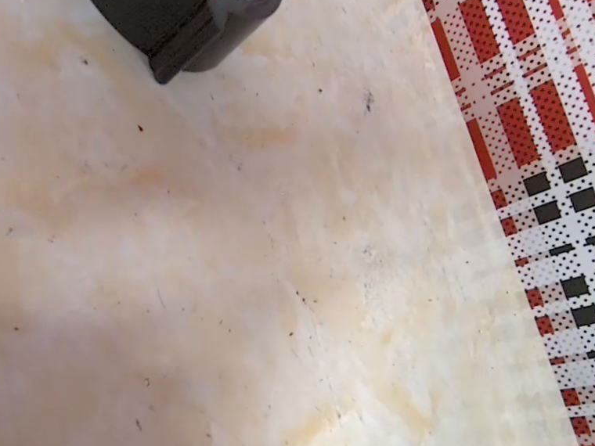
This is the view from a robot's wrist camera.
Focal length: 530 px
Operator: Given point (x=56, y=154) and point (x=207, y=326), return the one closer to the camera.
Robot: point (x=56, y=154)
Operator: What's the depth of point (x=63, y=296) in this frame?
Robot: 17 cm
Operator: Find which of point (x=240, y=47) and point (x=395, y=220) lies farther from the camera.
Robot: point (x=395, y=220)
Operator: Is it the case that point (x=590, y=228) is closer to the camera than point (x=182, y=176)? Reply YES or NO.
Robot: NO
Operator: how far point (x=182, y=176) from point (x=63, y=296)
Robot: 8 cm
